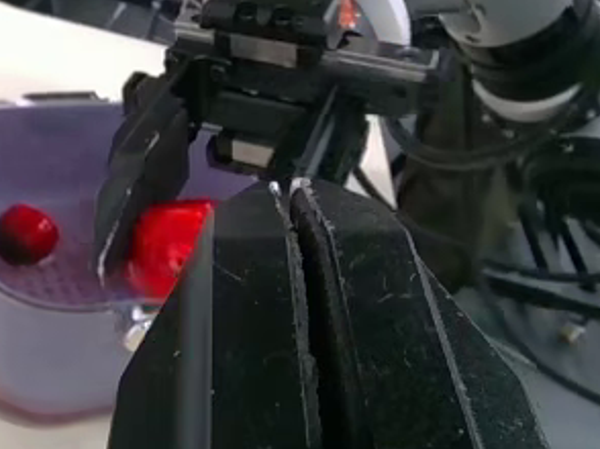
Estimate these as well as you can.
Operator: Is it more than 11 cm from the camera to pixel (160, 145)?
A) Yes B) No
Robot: A)
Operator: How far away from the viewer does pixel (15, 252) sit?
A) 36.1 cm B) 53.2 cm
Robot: A)
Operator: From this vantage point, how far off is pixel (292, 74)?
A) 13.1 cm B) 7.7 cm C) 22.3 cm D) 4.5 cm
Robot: C)
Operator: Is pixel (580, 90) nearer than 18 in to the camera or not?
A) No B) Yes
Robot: B)
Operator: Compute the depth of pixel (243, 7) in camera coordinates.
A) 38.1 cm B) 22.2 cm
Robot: B)
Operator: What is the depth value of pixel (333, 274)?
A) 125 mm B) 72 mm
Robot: B)
